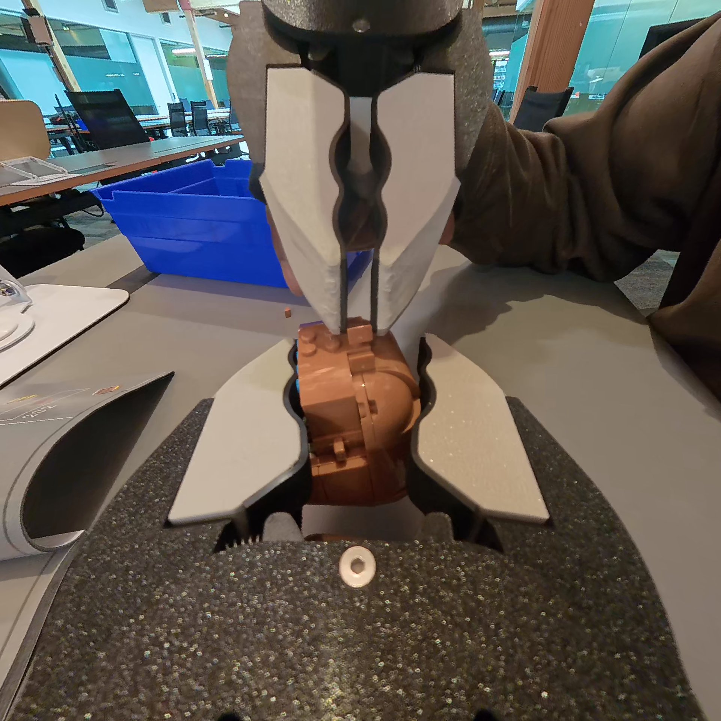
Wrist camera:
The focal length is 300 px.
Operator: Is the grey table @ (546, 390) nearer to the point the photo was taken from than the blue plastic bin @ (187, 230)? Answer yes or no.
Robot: yes
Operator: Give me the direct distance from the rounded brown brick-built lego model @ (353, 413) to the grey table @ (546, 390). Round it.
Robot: 8 in
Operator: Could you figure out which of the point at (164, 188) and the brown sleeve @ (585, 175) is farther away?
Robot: the point at (164, 188)
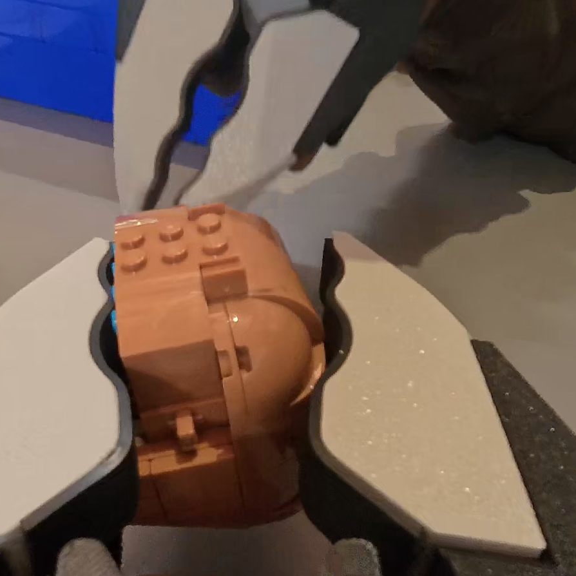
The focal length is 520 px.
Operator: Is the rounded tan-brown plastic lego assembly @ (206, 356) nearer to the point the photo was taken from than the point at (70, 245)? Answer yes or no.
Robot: yes
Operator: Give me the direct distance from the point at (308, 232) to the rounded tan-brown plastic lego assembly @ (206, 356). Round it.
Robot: 9 in
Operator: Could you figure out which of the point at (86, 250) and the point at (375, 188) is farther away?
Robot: the point at (375, 188)
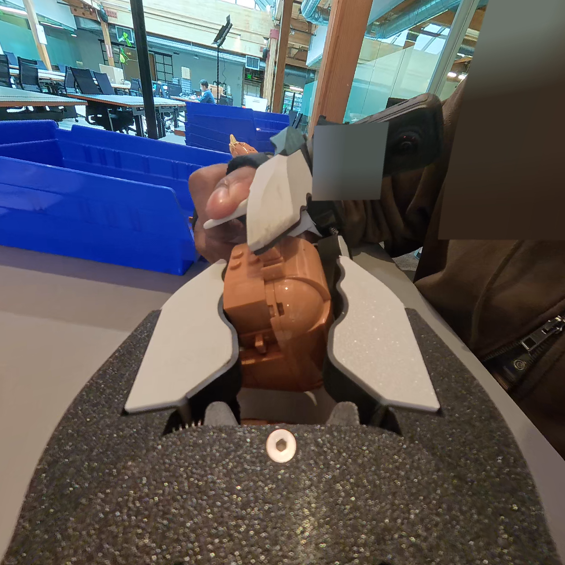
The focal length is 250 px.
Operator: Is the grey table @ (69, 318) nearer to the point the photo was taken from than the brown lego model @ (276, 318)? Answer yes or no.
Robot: no
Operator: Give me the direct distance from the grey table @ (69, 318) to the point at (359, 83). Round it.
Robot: 194 in
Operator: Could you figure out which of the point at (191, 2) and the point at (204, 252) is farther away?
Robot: the point at (191, 2)
